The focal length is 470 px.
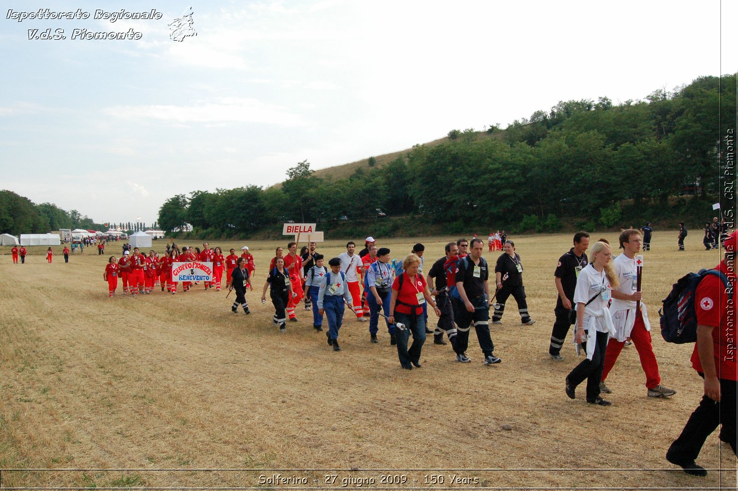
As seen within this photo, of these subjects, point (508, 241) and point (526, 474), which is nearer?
point (526, 474)

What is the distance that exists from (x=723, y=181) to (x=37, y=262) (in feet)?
168

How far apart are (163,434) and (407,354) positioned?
370 centimetres

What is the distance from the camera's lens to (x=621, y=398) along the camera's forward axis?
5.79 m

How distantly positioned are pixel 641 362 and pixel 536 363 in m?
1.93

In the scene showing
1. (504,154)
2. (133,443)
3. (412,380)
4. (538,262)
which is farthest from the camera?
(504,154)

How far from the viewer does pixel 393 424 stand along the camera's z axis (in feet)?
17.5

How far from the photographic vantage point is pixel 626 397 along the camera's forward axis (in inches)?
230

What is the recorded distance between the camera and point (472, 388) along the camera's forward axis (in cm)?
643

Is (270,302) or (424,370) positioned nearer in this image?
(424,370)

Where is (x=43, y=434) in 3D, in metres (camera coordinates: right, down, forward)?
(-3.73, 2.16, 5.36)

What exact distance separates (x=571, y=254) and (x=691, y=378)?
2386mm

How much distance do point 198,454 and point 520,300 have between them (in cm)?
735

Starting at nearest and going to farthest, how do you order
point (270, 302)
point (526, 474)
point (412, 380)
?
1. point (526, 474)
2. point (412, 380)
3. point (270, 302)

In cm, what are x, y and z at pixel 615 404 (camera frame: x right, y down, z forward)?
(296, 191, 561)

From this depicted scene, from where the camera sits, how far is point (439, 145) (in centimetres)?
7856

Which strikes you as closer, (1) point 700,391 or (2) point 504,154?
(1) point 700,391

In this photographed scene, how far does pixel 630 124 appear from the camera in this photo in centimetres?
6512

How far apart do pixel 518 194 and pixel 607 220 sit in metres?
13.8

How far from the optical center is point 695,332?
3.62 meters

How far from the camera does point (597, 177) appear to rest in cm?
5709

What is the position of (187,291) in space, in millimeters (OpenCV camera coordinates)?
(-7581, 1936, 19531)

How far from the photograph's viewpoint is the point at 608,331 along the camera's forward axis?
17.8ft
